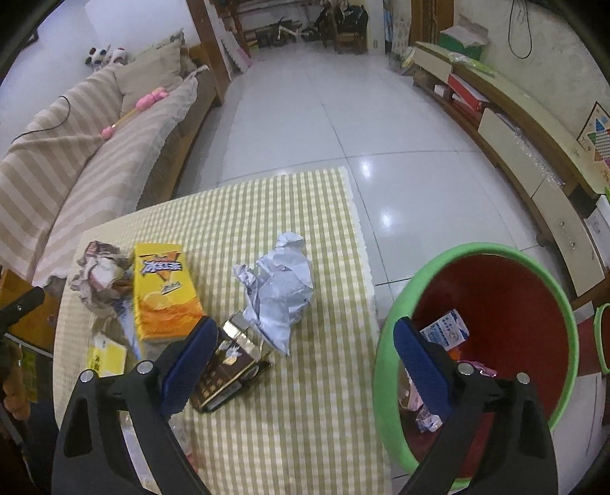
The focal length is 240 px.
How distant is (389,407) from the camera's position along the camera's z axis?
12.7 centimetres

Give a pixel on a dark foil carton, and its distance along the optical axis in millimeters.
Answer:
[227,371], 159 millimeters

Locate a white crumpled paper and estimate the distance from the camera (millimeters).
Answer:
[280, 289], 165 millimeters

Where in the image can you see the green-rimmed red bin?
(507, 289)

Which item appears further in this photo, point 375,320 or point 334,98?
point 334,98

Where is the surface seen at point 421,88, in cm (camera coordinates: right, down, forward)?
(90.2, -131.5, 130.5)

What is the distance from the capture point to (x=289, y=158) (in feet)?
3.256

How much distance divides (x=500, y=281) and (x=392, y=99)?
1.500 meters

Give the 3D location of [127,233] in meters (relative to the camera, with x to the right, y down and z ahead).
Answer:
(-0.283, -0.037, 0.295)

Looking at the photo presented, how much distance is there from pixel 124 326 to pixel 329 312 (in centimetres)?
20.7

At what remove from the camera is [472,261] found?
189 millimetres

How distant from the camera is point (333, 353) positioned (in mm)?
185

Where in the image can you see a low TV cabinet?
(515, 126)

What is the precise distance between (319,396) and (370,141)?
3.595 feet

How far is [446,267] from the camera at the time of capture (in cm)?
17.8

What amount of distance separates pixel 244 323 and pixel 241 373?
1.69 inches

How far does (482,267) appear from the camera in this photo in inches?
7.75

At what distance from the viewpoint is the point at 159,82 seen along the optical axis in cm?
88.6

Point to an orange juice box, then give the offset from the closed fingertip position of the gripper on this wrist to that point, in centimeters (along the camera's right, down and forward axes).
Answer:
(164, 289), offset (-11.7, -0.9, 3.8)

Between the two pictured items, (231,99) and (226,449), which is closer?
(226,449)

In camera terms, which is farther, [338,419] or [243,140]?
[243,140]

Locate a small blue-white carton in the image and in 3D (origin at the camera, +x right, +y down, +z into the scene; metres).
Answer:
(446, 329), at (0.205, 0.106, 0.285)

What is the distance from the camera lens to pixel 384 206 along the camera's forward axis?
795mm
